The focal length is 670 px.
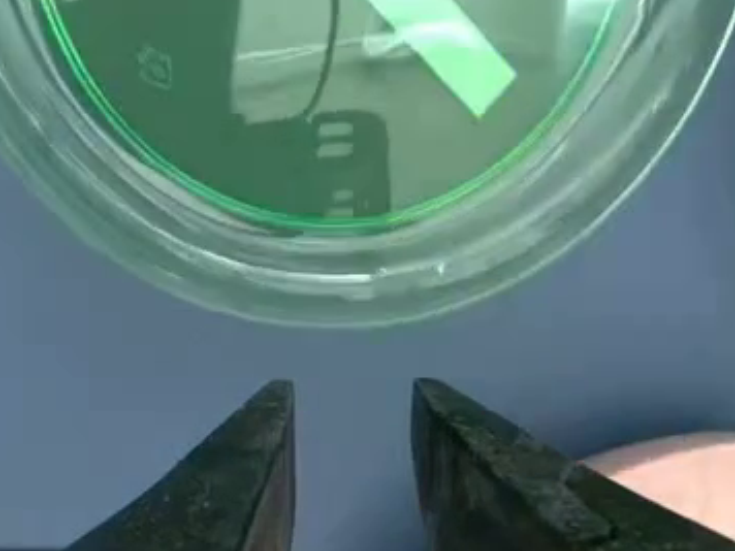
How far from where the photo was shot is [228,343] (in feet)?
0.480

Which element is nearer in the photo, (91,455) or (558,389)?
(91,455)

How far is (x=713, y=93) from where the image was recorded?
0.164 metres

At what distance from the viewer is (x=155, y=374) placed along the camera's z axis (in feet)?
0.470

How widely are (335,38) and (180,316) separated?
65 mm

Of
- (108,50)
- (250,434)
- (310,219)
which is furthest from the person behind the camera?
(310,219)

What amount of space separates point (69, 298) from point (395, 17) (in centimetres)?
8.6

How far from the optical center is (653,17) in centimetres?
15.1

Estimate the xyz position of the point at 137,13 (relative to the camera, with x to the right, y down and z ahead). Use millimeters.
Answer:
(-42, -47, 117)

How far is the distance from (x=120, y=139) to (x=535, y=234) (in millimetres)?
95

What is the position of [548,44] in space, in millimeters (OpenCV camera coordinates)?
(37, -48, 144)

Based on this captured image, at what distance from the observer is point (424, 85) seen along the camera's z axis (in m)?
0.139

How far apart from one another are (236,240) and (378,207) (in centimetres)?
3.1

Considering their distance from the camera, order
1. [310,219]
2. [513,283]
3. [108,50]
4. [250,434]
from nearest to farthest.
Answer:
1. [250,434]
2. [108,50]
3. [310,219]
4. [513,283]

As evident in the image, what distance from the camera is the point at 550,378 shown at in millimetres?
178

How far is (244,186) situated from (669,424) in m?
0.139

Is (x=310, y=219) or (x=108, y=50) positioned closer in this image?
(x=108, y=50)

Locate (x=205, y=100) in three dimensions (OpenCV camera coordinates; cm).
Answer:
(-3.1, -3.4, 12.6)

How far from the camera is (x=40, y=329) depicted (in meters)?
0.132

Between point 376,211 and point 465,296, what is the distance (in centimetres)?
3.2

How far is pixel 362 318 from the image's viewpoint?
15.4 cm

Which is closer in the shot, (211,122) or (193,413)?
(211,122)

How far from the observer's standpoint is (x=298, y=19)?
0.126 metres
